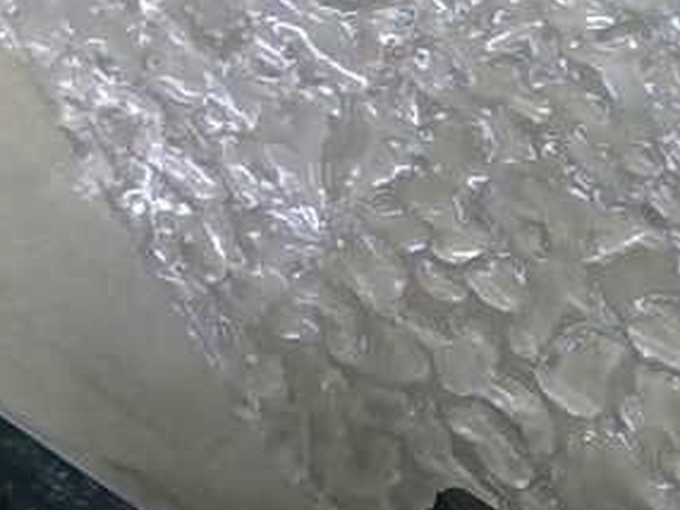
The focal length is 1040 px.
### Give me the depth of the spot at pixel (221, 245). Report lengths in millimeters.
157 mm.

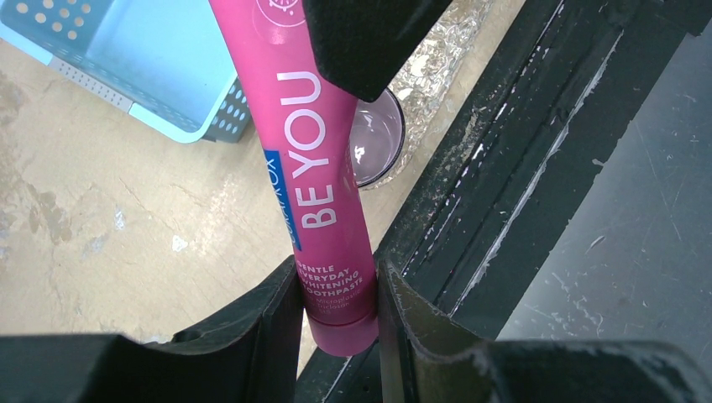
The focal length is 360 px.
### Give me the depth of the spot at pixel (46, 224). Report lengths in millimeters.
387 mm.

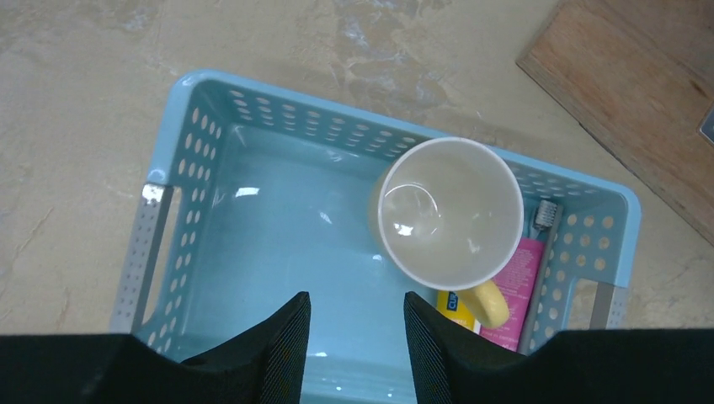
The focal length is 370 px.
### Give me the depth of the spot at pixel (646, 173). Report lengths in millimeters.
325 mm.

